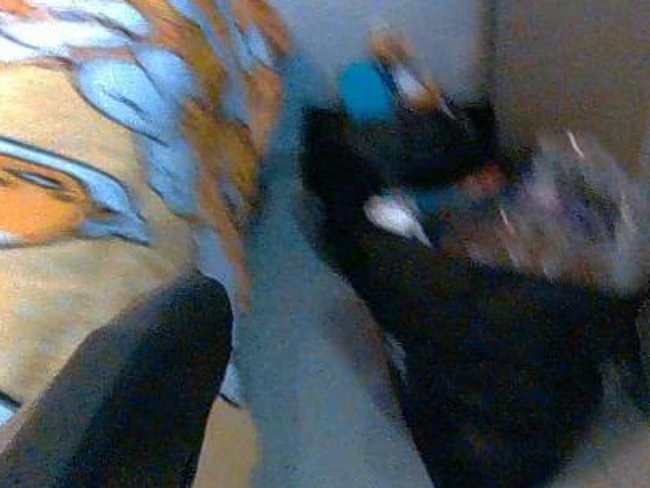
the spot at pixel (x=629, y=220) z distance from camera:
80.2 cm.
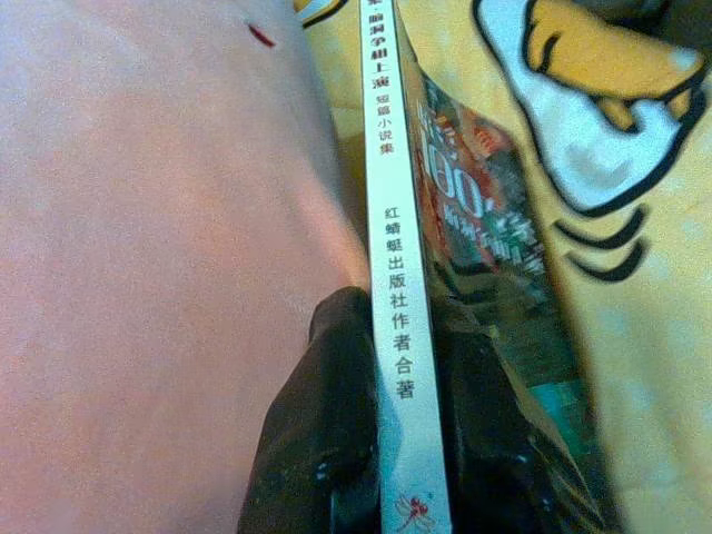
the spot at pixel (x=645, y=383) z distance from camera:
17.5 cm.
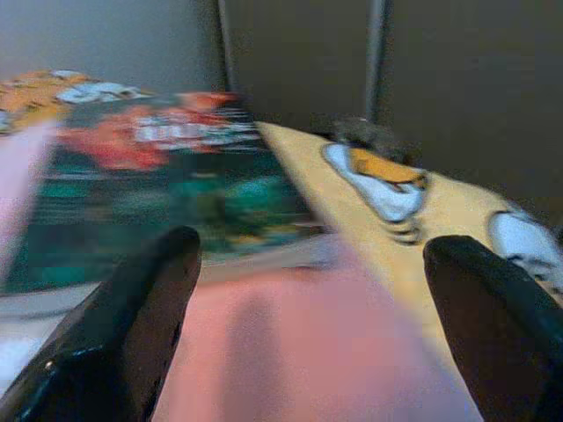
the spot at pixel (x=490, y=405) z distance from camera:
7.3 cm.
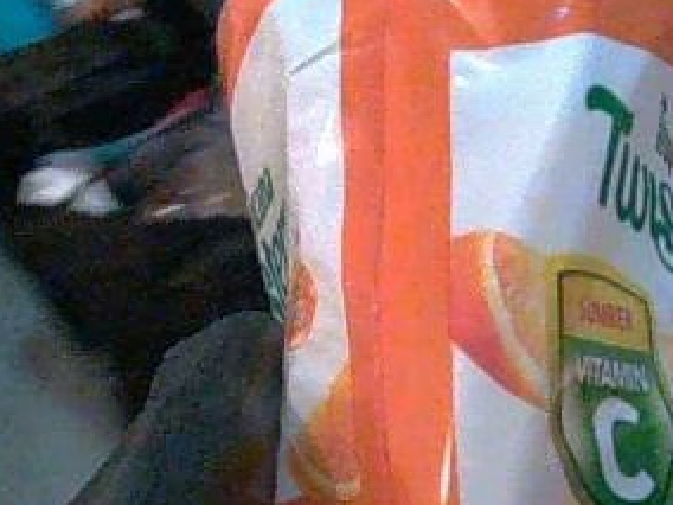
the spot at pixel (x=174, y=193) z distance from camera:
98.3 cm.
